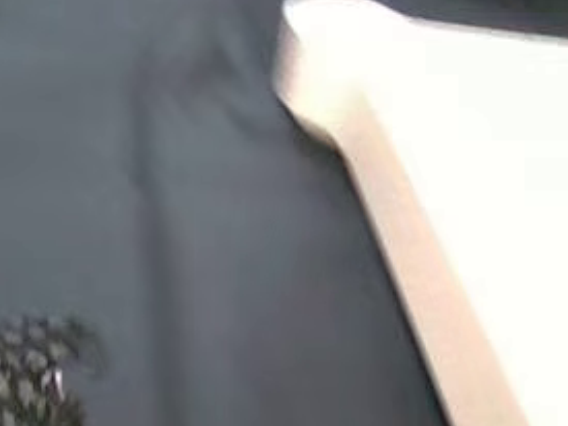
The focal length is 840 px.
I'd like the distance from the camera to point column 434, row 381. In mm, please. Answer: It's roughly 237 millimeters from the lens.
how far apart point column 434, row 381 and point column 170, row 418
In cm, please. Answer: Straight line: 7.8 centimeters.
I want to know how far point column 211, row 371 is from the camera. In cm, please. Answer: That's 22.3 centimeters.
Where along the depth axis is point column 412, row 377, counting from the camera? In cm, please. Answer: Its depth is about 23.7 centimeters.
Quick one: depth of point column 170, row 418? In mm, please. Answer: Depth: 208 millimeters.
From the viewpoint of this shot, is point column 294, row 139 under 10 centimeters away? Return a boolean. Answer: False
